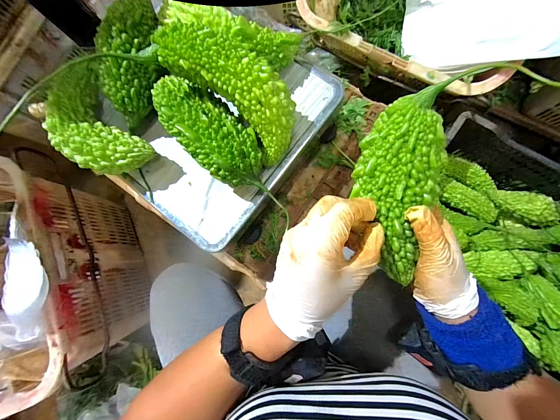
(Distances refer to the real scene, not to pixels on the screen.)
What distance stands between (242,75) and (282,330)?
0.249 metres

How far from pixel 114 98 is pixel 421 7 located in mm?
792

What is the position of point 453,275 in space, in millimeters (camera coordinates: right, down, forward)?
(154, 59, 213)

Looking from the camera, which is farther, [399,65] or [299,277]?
[399,65]

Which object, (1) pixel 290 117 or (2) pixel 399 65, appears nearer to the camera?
(1) pixel 290 117

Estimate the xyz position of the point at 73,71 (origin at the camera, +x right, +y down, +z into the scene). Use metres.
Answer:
(-0.282, -0.189, 0.327)

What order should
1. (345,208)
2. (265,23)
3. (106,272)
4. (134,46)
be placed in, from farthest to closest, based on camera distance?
1. (265,23)
2. (106,272)
3. (134,46)
4. (345,208)

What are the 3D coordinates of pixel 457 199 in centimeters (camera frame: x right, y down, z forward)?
(44.0, -2.6, 59.4)

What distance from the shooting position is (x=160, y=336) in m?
0.431

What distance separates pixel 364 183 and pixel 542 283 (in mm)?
612

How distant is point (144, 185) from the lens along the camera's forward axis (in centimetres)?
34.4

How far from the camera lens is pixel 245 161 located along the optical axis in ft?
0.878

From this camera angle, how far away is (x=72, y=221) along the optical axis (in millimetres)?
562

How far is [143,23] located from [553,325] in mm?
942

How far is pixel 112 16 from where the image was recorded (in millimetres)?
292

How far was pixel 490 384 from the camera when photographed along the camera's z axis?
0.783 ft

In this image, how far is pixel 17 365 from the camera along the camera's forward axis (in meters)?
0.397

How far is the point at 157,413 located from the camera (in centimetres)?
22.7

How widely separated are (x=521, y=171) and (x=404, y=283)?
1.951ft

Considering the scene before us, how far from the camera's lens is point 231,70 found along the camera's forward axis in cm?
24.3

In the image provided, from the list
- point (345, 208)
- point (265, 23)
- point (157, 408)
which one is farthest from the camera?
point (265, 23)

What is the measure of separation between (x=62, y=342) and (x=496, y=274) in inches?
36.30
